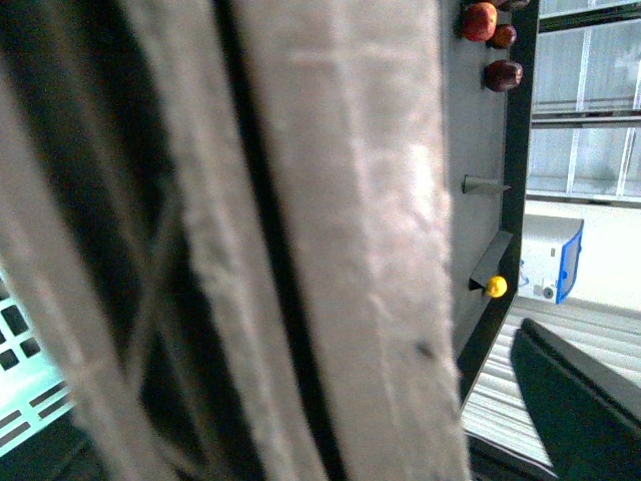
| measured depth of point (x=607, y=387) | 7.4 cm |
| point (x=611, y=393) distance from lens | 7.2 cm |
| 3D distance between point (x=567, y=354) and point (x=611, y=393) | 1.2 cm |
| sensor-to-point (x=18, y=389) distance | 26.1 cm |
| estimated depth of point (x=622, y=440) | 6.8 cm |
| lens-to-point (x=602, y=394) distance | 7.2 cm |
